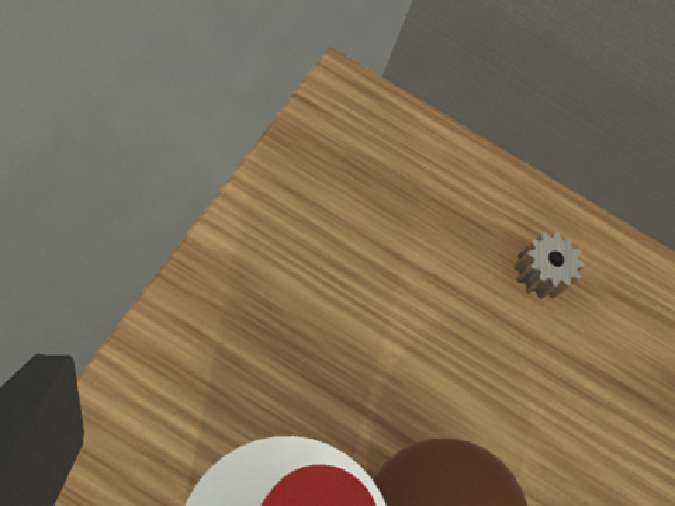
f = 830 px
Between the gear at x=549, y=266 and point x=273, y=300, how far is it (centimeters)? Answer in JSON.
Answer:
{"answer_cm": 15.1}
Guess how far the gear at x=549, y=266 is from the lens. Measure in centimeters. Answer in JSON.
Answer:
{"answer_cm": 45.0}
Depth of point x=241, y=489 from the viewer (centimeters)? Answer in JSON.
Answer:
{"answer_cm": 23.6}
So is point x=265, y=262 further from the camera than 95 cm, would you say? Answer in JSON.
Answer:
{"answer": false}
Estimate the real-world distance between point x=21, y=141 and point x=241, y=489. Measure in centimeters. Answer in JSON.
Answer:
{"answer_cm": 110.8}
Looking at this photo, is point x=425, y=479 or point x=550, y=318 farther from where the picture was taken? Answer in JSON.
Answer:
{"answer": "point x=550, y=318"}
